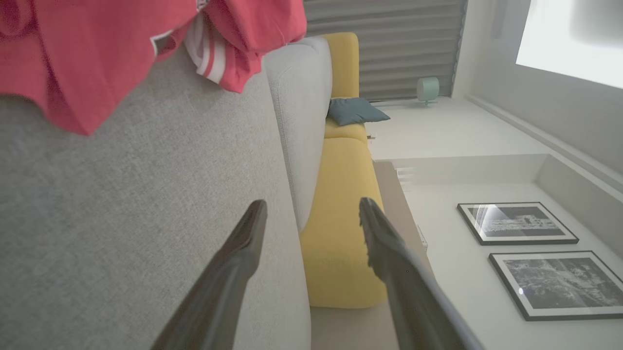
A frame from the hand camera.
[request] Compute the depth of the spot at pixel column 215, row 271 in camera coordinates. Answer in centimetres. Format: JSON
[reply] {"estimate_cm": 6.9}
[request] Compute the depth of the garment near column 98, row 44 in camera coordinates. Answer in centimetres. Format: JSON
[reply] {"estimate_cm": 9.2}
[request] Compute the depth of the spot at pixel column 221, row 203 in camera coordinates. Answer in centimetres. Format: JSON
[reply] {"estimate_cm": 21.9}
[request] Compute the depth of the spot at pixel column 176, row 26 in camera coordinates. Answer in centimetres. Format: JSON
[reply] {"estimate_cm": 10.7}
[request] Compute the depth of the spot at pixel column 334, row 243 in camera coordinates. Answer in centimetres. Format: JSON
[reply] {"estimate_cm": 87.7}
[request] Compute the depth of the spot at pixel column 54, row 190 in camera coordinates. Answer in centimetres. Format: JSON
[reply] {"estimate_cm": 9.8}
